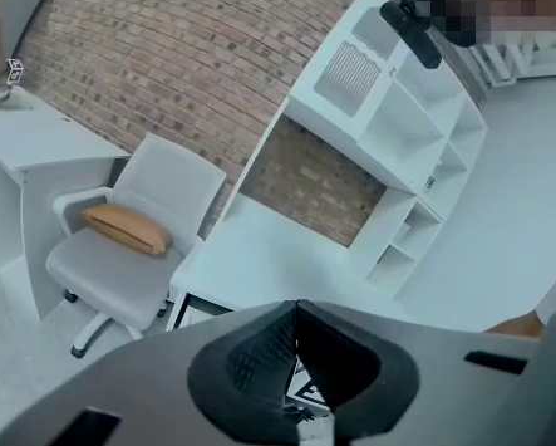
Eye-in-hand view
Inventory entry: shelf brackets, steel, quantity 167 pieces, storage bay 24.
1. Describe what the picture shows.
A tilted view past a dark gripper shows a pale office chair with an orange-brown cushion, white desks and a white shelving unit against a brick wall.
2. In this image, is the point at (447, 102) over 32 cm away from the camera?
Yep.
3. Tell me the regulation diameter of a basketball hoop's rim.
A regulation basketball rim is 18 inches (about 46 cm) in diameter.
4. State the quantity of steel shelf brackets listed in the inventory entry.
The entry lists 167 pieces of steel shelf brackets.
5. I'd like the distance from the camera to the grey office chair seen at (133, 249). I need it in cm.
72.1
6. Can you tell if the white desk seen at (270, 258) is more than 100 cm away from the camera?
Nope.
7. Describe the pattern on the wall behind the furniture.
Rows of brown bricks
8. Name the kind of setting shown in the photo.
An indoor room with office furniture
